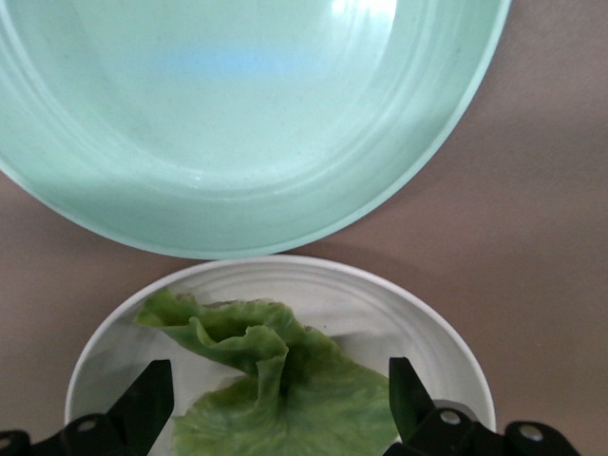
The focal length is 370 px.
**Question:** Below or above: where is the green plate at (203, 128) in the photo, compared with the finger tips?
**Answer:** above

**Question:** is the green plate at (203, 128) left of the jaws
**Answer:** yes

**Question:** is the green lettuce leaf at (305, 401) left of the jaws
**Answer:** no

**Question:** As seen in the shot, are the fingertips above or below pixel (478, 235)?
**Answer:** below

